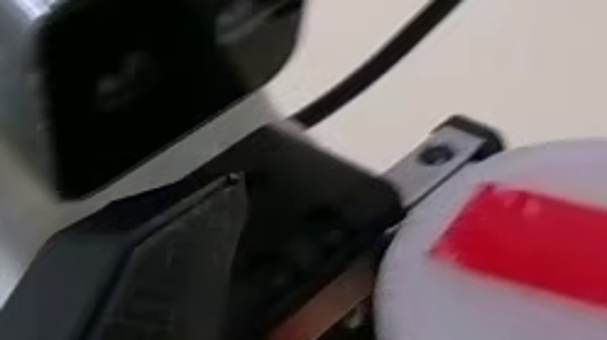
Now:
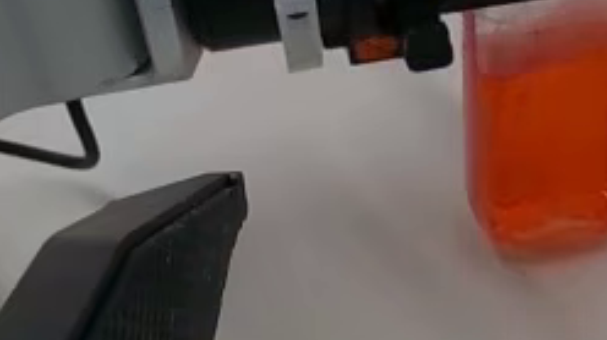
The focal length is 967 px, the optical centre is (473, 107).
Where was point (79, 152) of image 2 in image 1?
hidden
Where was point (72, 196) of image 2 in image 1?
hidden
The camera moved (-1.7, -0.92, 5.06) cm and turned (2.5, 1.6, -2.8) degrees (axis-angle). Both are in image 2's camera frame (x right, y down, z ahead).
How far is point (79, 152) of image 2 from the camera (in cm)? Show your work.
In image 1: hidden, so can't triangulate
Depth by eye ≈ 38.4 cm
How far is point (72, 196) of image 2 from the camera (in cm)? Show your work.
In image 1: hidden, so can't triangulate
Depth by eye ≈ 36.1 cm
